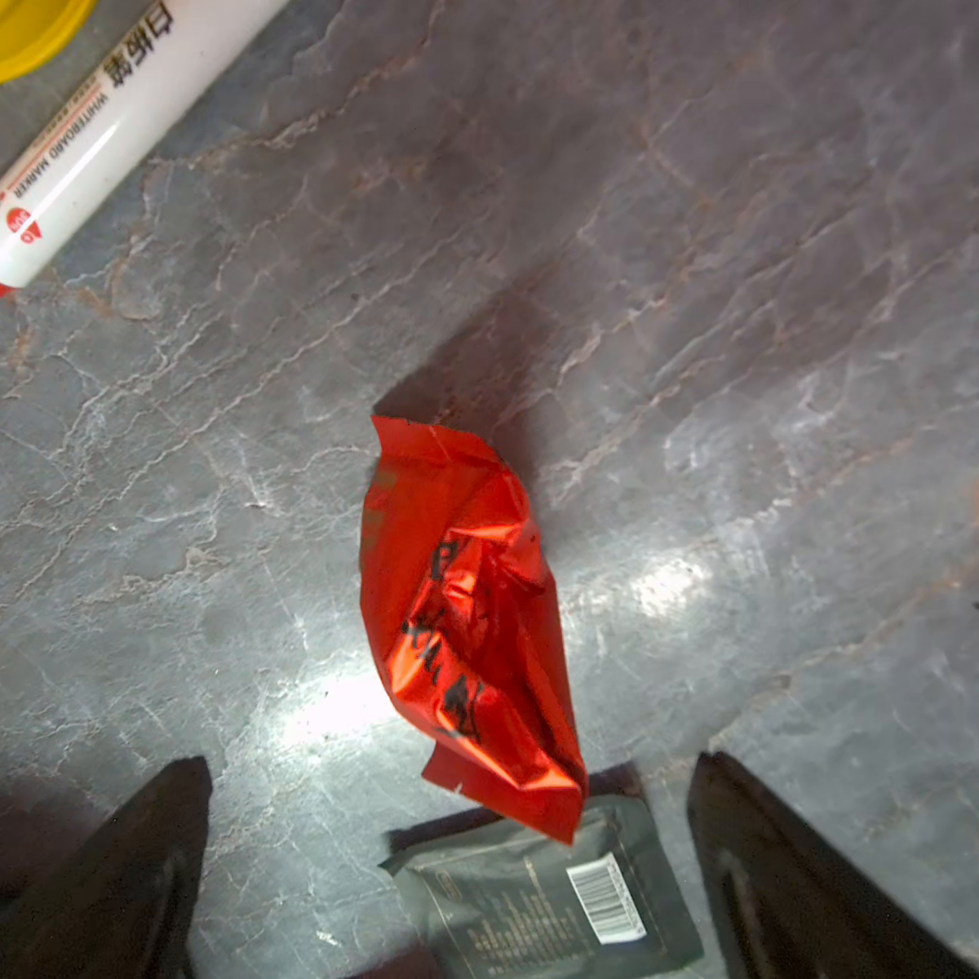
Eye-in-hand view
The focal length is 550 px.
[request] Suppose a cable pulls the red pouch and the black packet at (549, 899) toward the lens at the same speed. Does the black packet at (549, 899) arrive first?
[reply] No
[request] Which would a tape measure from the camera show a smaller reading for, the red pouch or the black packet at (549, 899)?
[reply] The red pouch
